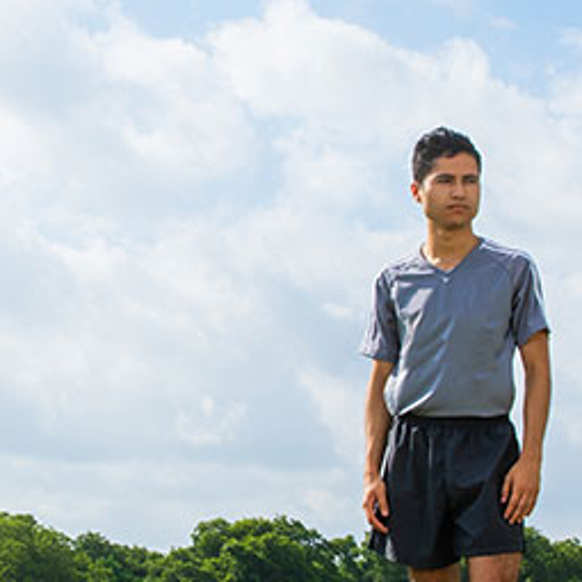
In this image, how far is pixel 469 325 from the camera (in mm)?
6231

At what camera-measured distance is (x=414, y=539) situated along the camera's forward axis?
6.20 metres

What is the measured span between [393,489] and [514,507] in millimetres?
595

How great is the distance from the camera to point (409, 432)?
6.33m

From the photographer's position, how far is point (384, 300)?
6.64m

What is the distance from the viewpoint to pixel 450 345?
6.25 meters

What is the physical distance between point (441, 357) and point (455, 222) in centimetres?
64

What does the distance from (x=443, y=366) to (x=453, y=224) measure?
2.22 ft

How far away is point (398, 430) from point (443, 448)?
0.28 meters

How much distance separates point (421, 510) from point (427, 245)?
1272 mm

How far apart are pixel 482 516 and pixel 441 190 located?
1513 millimetres

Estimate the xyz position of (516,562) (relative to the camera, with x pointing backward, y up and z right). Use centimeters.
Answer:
(-603, -120, 99)

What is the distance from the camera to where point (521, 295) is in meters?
6.34

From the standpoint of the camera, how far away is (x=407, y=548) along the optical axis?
6.21 metres

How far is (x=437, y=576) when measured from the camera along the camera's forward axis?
629cm

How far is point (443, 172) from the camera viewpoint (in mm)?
6392

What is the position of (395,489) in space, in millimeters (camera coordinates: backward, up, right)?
(-6314, -920, 483)

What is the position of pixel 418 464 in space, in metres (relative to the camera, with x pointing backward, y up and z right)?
(-6.26, -0.80, 0.58)
